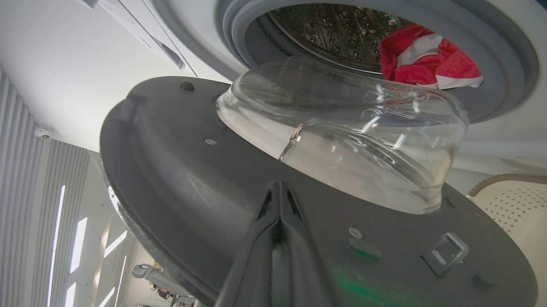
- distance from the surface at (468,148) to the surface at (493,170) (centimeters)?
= 15.4
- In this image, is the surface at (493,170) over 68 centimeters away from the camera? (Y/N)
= N
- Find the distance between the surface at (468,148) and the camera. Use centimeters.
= 38.2
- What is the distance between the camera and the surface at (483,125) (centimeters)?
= 29.9
